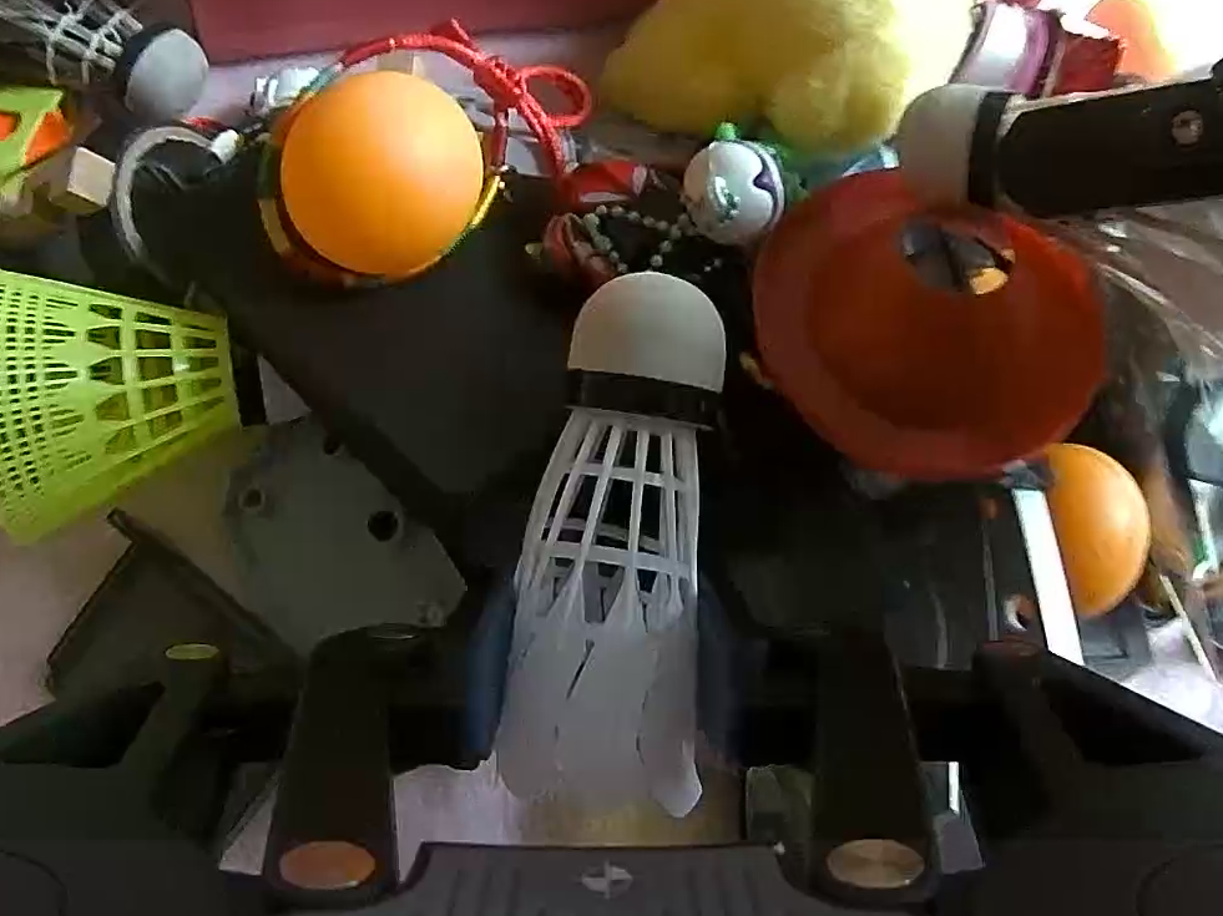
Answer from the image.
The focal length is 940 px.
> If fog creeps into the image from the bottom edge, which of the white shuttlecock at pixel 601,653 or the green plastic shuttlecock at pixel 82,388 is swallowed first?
the white shuttlecock
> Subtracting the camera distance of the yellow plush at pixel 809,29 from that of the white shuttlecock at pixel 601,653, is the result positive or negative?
negative
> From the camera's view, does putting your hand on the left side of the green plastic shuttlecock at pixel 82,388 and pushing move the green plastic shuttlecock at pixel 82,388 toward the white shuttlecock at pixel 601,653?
yes
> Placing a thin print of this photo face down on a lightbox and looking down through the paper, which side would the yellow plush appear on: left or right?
left
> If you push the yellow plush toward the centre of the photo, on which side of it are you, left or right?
right
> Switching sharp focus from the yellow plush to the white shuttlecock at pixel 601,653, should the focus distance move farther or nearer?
nearer
